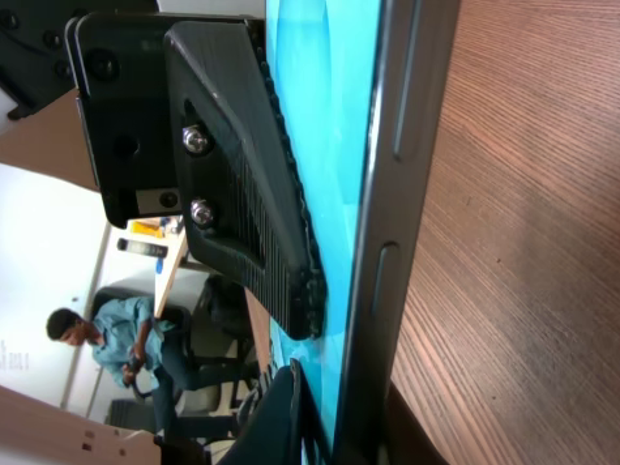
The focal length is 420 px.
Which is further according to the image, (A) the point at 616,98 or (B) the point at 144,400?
(B) the point at 144,400

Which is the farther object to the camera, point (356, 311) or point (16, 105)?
point (16, 105)

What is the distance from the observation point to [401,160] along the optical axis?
0.053m

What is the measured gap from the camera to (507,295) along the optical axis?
25.6 centimetres

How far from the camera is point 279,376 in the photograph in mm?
85

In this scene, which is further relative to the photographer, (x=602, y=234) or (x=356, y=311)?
(x=602, y=234)

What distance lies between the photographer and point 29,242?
96.75 inches

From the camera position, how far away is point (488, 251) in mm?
276

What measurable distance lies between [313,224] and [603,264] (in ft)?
0.679

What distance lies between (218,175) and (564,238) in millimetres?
207

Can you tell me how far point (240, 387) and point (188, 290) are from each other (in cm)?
65.6

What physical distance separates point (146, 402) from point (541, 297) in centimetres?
293.6

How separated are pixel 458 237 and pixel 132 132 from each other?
9.66 inches

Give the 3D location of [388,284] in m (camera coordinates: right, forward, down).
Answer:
(0.011, 0.060, 0.007)

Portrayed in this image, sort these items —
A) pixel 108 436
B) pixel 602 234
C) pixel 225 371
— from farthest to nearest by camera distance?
1. pixel 225 371
2. pixel 108 436
3. pixel 602 234

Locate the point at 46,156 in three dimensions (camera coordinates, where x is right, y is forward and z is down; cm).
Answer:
(-41.7, 69.6, -12.1)

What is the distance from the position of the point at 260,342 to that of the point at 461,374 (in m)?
0.385

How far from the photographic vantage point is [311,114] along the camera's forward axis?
0.065 meters

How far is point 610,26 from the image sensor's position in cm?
23.0

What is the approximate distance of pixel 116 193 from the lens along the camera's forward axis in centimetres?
13.0

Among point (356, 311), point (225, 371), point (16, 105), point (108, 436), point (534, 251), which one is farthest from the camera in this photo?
point (225, 371)

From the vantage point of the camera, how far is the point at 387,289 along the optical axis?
0.196 ft

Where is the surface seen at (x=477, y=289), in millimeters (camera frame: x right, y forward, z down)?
(113, 279, 38)
